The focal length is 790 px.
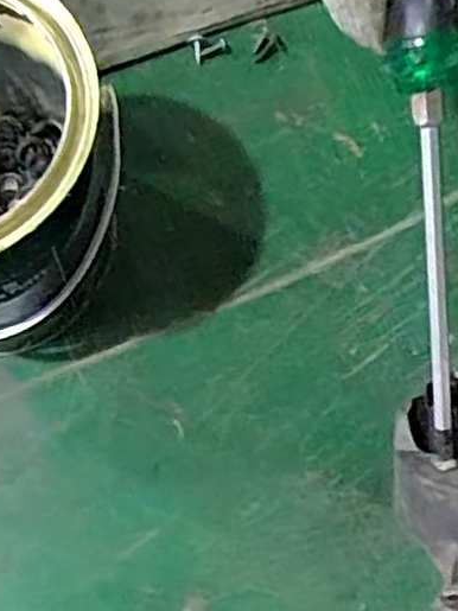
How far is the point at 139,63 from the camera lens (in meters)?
0.53

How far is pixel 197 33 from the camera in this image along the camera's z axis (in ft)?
1.75

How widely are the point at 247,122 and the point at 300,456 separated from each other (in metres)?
0.22

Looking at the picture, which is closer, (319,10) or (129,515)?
(129,515)

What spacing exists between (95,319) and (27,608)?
16.7cm

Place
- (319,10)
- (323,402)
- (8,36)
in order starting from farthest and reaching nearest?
(319,10), (323,402), (8,36)

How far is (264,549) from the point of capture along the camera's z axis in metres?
0.45

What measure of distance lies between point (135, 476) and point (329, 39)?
1.034ft

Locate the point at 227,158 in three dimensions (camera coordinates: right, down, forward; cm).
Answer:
(-0.2, -9.5, 51.5)

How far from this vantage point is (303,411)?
471mm

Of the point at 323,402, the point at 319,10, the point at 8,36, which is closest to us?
the point at 8,36

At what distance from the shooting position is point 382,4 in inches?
10.86

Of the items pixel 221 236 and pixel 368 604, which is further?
pixel 221 236

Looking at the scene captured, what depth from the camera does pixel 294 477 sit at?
45.9 cm

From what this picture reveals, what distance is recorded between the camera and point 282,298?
1.611 ft

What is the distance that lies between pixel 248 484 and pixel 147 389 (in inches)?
3.15

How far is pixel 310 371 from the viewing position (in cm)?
47.8

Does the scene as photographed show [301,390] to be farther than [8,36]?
Yes

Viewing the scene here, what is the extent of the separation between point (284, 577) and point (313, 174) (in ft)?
0.81

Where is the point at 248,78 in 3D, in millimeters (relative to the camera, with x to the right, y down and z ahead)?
(12, -151, 534)

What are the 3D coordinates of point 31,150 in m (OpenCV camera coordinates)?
(-0.117, -0.092, 0.462)

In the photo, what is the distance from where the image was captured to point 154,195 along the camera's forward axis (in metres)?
0.50

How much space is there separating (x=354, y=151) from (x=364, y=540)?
24.3 centimetres
